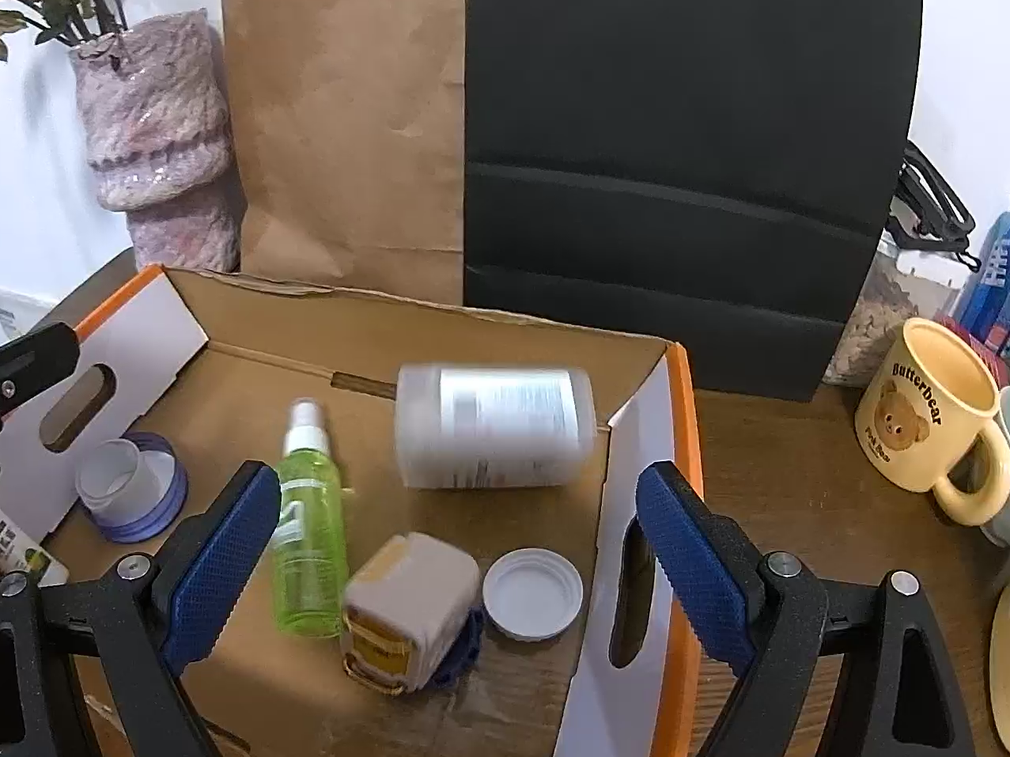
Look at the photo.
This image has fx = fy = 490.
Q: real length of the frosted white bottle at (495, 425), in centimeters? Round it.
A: 9cm, roughly.
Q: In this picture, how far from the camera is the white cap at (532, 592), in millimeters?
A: Roughly 172mm.
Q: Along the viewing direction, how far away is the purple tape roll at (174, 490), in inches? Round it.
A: 8in or so.
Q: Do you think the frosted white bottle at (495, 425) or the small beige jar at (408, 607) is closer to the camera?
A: The closer one is the small beige jar.
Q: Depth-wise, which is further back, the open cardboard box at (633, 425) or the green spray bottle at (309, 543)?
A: The open cardboard box is more distant.
